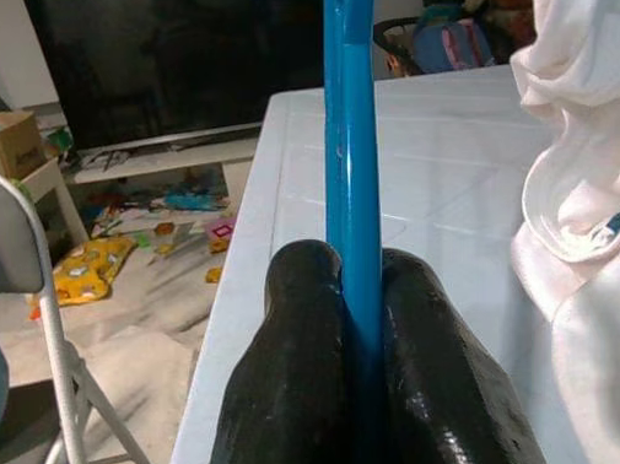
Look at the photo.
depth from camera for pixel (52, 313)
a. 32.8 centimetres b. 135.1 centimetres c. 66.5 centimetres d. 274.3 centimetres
c
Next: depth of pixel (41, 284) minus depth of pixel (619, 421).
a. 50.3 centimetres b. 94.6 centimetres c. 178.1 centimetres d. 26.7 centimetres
a
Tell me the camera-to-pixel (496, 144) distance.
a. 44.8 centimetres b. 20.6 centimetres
a
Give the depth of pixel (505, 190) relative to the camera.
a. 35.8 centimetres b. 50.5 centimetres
a
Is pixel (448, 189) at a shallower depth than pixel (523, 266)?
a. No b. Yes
a
